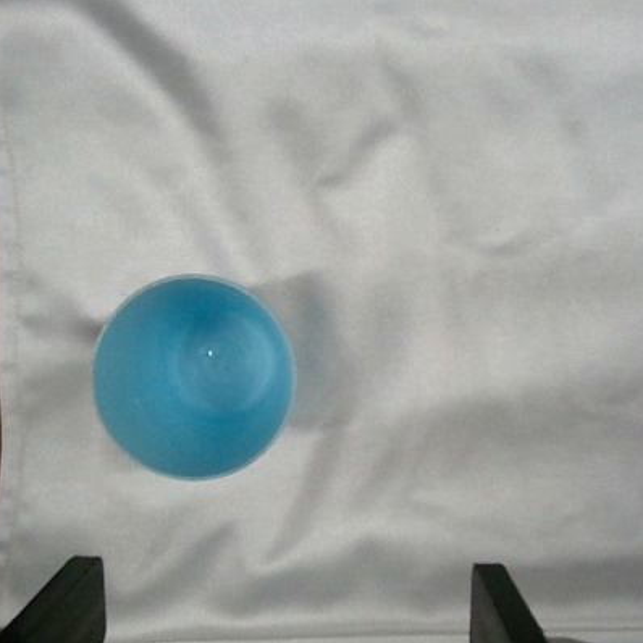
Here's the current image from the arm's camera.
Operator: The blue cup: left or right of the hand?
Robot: left
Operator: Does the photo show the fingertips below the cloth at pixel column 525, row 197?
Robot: yes
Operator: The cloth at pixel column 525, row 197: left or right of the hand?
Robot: right
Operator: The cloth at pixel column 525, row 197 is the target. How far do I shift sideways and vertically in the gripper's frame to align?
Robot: right 4.3in / up 5.0in
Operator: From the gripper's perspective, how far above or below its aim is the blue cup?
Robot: up 1.8in
